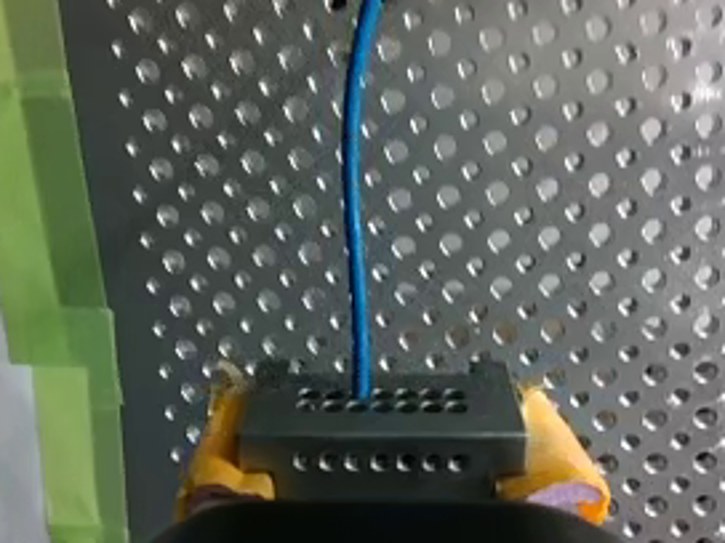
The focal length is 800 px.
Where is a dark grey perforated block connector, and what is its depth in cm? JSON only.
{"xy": [422, 443], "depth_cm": 11.2}
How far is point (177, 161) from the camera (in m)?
0.337
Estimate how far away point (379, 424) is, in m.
0.115
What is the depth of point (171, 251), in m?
0.347
